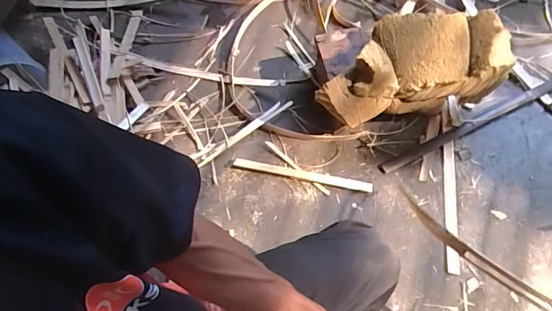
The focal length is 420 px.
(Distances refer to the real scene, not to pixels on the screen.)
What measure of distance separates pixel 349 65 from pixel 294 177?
254 millimetres

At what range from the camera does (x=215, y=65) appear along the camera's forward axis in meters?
0.99

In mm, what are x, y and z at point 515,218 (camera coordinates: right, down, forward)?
(466, 122, 812)

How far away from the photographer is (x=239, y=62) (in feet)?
3.29

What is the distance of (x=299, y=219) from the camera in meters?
0.82

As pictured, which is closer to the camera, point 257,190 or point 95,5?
point 257,190

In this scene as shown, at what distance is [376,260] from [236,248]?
0.683 feet

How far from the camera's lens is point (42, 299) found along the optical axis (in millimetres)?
216

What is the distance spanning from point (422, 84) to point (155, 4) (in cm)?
69.5

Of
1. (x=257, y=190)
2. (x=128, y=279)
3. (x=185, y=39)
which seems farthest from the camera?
(x=185, y=39)

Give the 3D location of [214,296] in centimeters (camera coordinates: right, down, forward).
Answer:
(-6.3, 14.4, 42.4)

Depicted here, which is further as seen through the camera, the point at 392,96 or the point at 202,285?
the point at 392,96

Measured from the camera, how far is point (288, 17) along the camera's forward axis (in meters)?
1.07

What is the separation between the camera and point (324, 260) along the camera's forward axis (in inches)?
21.04

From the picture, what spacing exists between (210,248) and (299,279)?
150 millimetres

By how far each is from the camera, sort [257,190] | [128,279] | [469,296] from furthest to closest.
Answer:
[257,190] → [469,296] → [128,279]

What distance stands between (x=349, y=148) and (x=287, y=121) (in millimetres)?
152

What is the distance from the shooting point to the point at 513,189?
837mm

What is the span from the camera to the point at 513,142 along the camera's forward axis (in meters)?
0.88

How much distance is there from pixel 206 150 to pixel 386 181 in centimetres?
38.0

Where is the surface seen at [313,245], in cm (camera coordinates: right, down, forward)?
(5.0, 12.1, 56.2)

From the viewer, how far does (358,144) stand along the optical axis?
893mm

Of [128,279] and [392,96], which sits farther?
[392,96]
